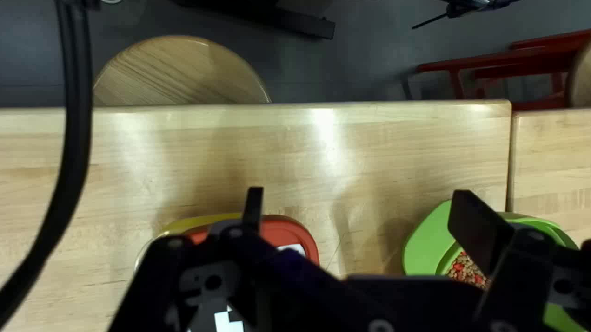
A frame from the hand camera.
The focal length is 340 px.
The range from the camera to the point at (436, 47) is 59.9 in.
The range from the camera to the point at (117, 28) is 46.1 in.
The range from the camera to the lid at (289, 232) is 9.8 in.
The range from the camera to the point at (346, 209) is 13.8 in.
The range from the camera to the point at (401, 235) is 14.7 in.
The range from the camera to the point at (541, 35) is 65.3 in.
